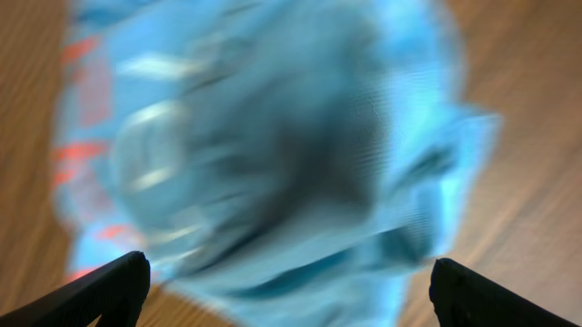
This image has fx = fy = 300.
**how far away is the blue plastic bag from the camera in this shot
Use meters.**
The estimated depth of the blue plastic bag from the camera is 0.188 meters.

